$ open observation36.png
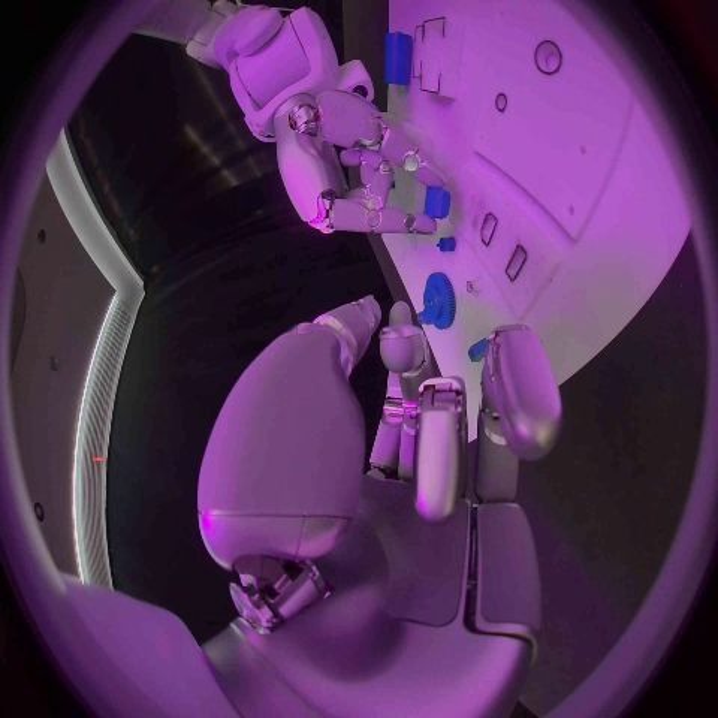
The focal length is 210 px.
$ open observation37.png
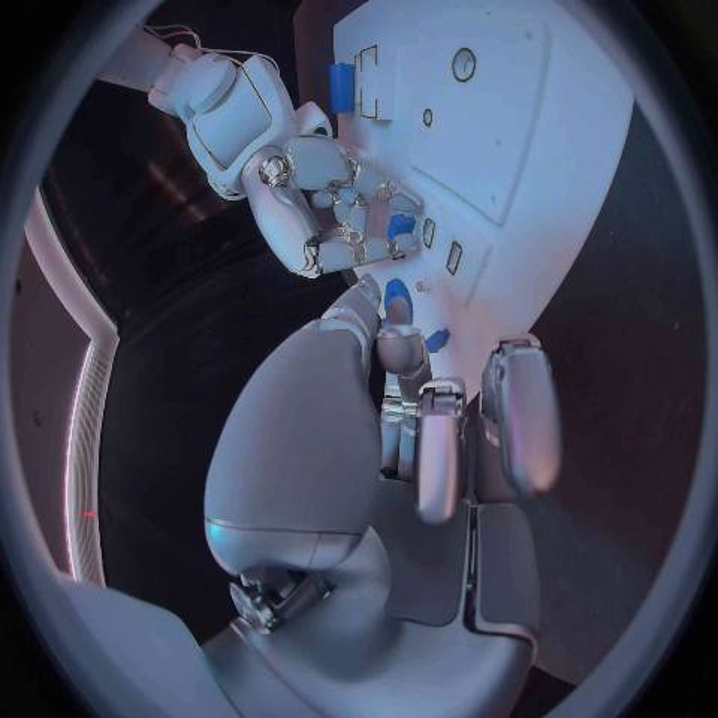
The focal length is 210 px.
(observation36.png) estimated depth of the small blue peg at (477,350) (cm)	17
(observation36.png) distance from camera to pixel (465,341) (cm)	22
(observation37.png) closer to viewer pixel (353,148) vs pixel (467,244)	pixel (467,244)
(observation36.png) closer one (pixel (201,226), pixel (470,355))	pixel (470,355)
